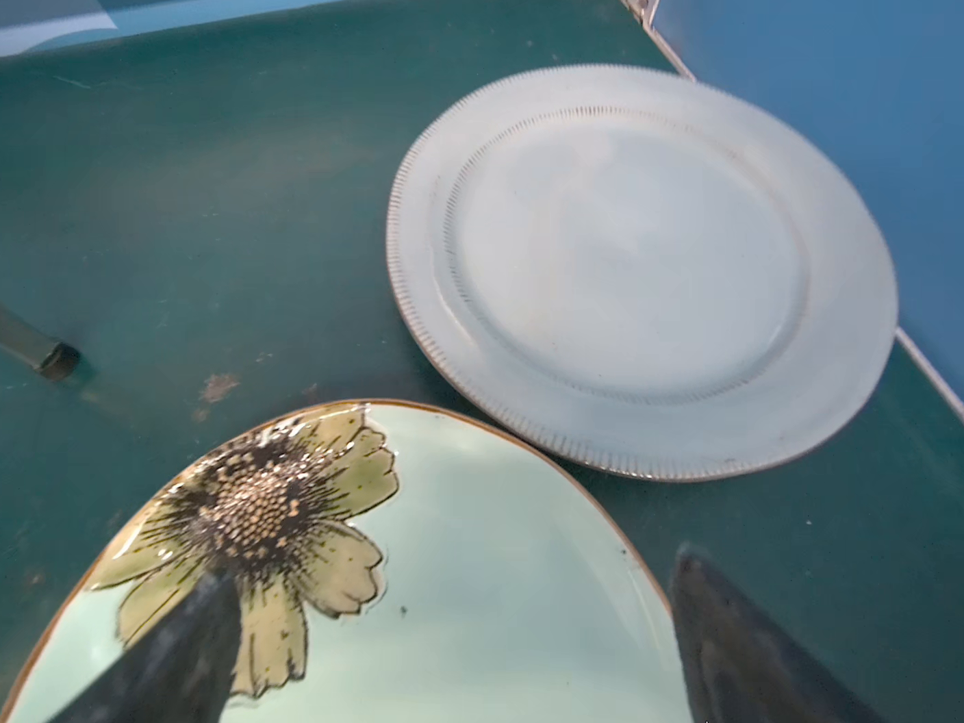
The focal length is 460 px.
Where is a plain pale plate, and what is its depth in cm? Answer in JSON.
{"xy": [643, 280], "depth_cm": 22.1}
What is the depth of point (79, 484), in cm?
18.4
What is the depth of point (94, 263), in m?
0.236
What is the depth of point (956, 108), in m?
0.219
